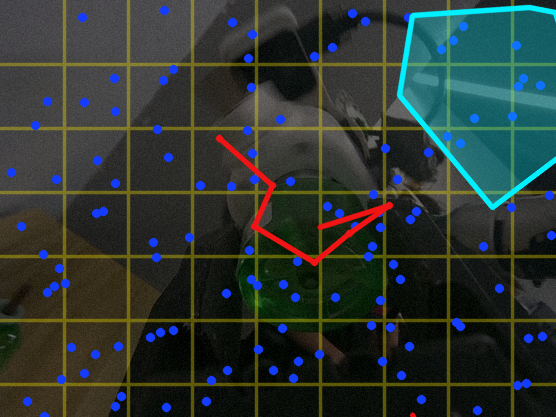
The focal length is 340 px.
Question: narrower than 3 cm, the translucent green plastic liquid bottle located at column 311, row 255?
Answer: No

